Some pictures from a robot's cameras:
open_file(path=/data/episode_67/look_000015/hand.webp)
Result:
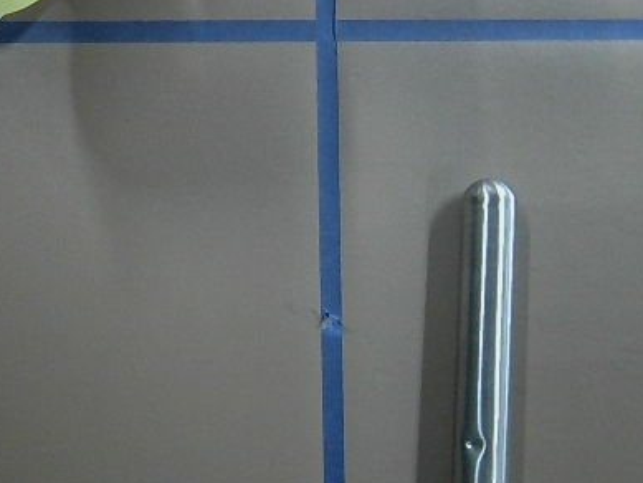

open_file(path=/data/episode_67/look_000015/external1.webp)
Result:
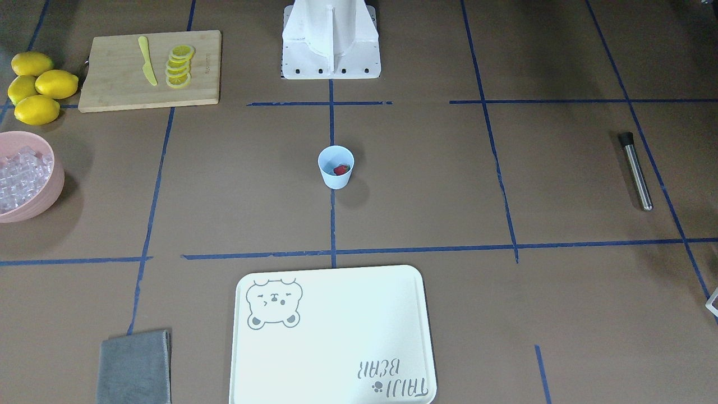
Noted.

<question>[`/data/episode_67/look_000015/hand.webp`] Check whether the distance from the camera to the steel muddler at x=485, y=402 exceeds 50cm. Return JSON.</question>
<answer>{"result": false}</answer>
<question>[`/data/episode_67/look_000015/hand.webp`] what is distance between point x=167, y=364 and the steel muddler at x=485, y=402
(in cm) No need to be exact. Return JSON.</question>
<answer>{"result_cm": 15}</answer>
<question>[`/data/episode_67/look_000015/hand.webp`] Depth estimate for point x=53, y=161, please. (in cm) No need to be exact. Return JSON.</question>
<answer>{"result_cm": 33}</answer>
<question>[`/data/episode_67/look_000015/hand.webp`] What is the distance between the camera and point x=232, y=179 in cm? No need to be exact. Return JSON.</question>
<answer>{"result_cm": 35}</answer>
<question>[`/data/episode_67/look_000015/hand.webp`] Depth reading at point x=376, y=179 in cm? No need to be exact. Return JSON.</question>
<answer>{"result_cm": 36}</answer>
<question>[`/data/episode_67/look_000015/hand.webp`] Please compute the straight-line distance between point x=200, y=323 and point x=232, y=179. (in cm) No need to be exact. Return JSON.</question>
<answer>{"result_cm": 7}</answer>
